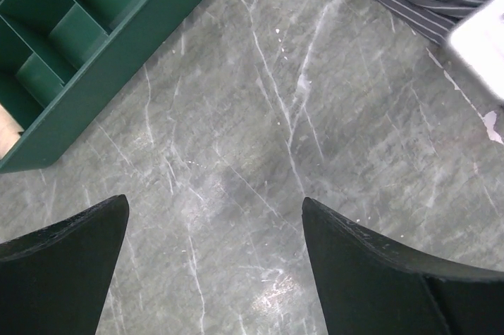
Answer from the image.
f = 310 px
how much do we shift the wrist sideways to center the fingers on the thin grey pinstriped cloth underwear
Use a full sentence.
Measured sideways from the fingers, the position of the thin grey pinstriped cloth underwear is 20.3 centimetres right.
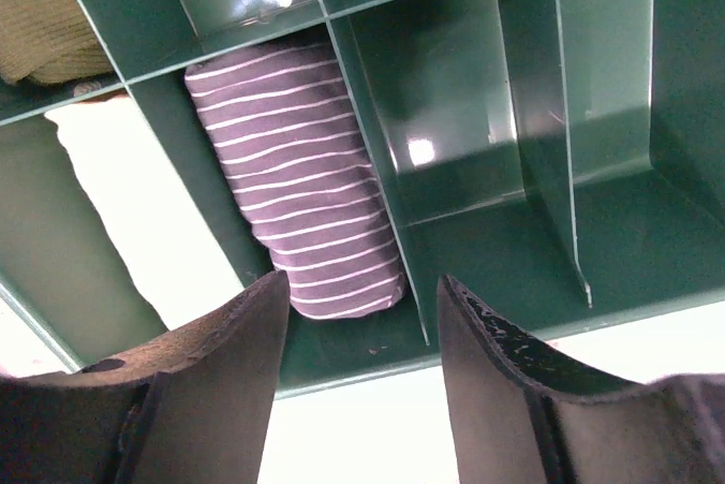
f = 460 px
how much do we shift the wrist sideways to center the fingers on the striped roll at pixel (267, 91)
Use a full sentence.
Measured sideways from the fingers, the position of the striped roll at pixel (267, 91) is 3.0 centimetres left.
